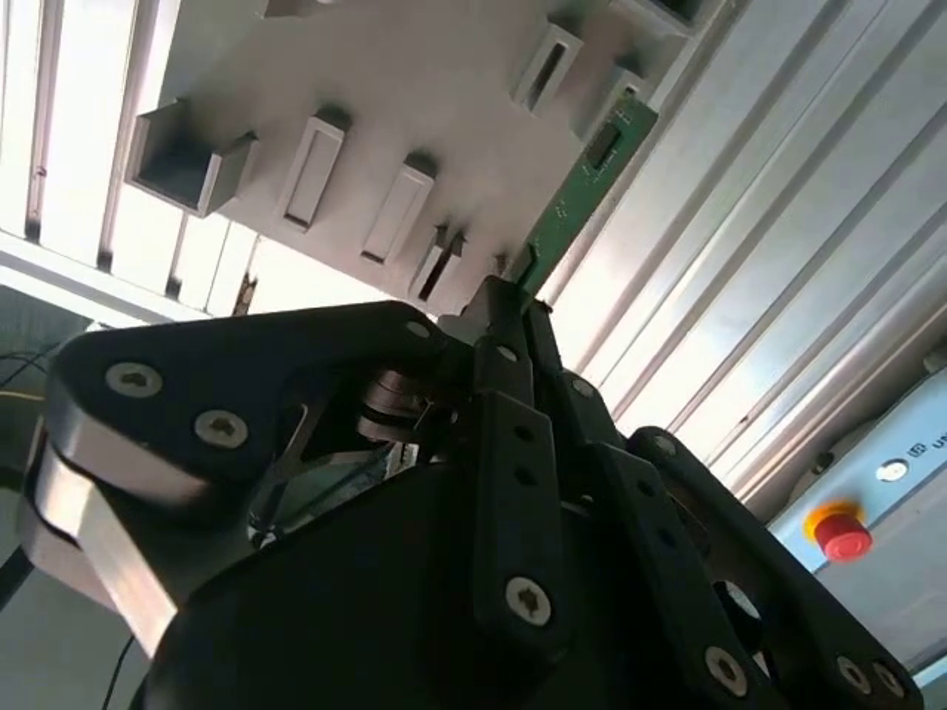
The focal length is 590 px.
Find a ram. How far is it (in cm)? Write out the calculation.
Position in the image: (580, 188)
Edges: (564, 181), (598, 204)
Size in the image = sqrt((598 - 564)^2 + (204 - 181)^2) = 41 px
Actual size: about 1.1 cm
Distance = focal length * actual size / size in the image = 590 * 1.1 / 41 = 15.8 cm
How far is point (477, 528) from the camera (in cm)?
7.3
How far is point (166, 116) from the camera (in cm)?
26.6
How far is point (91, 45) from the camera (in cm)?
27.4
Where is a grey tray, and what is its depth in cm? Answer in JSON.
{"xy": [369, 90], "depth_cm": 27.5}
